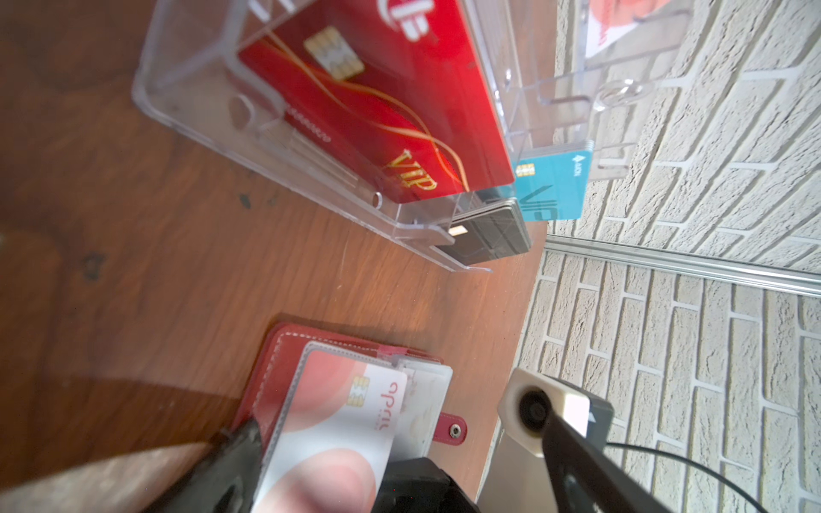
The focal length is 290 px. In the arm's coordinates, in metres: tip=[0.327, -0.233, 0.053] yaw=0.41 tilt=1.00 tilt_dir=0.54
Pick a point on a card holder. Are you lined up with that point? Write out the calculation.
Card holder: pixel (275, 364)
Where the gripper would land, going straight down: (335, 396)
Gap right in the picture ≈ -0.015 m
Gap up in the picture ≈ 0.018 m
Picture right, in the arm's axes = (cos(yaw), sin(yaw)) = (cos(0.41), sin(0.41)) = (0.917, 0.399)
Picture up, in the arm's axes = (-sin(yaw), cos(yaw)) = (-0.399, 0.917)
Move = gap right × picture right + gap up × picture up = -0.015 × (0.917, 0.399) + 0.018 × (-0.399, 0.917) = (-0.021, 0.011) m
New position = tip + move = (0.327, -0.233) + (-0.021, 0.011) = (0.306, -0.222) m
Distance to move = √((-0.021)² + 0.011²) = 0.024 m
Lined up (within 0.02 m)? 0.024 ≥ 0.02, so no
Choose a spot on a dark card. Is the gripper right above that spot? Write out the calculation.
Dark card: pixel (494, 231)
Where the gripper would land, going straight down: (335, 396)
Gap right in the picture ≈ 0.089 m
Gap up in the picture ≈ 0.045 m
Picture right, in the arm's axes = (cos(yaw), sin(yaw)) = (cos(0.41), sin(0.41)) = (0.917, 0.399)
Picture up, in the arm's axes = (-sin(yaw), cos(yaw)) = (-0.399, 0.917)
Move = gap right × picture right + gap up × picture up = 0.089 × (0.917, 0.399) + 0.045 × (-0.399, 0.917) = (0.064, 0.077) m
New position = tip + move = (0.327, -0.233) + (0.064, 0.077) = (0.391, -0.156) m
Distance to move = √(0.064² + 0.077²) = 0.100 m
Lined up (within 0.02 m)? 0.100 ≥ 0.02, so no
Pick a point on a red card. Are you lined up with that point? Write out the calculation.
Red card: pixel (391, 111)
Where the gripper would land, going straight down: (335, 396)
Gap right in the picture ≈ 0.010 m
Gap up in the picture ≈ 0.090 m
Picture right, in the arm's axes = (cos(yaw), sin(yaw)) = (cos(0.41), sin(0.41)) = (0.917, 0.399)
Picture up, in the arm's axes = (-sin(yaw), cos(yaw)) = (-0.399, 0.917)
Move = gap right × picture right + gap up × picture up = 0.010 × (0.917, 0.399) + 0.090 × (-0.399, 0.917) = (-0.027, 0.087) m
New position = tip + move = (0.327, -0.233) + (-0.027, 0.087) = (0.300, -0.146) m
Distance to move = √((-0.027)² + 0.087²) = 0.091 m
Lined up (within 0.02 m)? 0.091 ≥ 0.02, so no
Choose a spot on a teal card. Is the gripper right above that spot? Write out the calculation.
Teal card: pixel (555, 187)
Where the gripper would land, going straight down: (335, 396)
Gap right in the picture ≈ 0.113 m
Gap up in the picture ≈ 0.064 m
Picture right, in the arm's axes = (cos(yaw), sin(yaw)) = (cos(0.41), sin(0.41)) = (0.917, 0.399)
Picture up, in the arm's axes = (-sin(yaw), cos(yaw)) = (-0.399, 0.917)
Move = gap right × picture right + gap up × picture up = 0.113 × (0.917, 0.399) + 0.064 × (-0.399, 0.917) = (0.078, 0.104) m
New position = tip + move = (0.327, -0.233) + (0.078, 0.104) = (0.405, -0.129) m
Distance to move = √(0.078² + 0.104²) = 0.130 m
Lined up (within 0.02 m)? 0.130 ≥ 0.02, so no
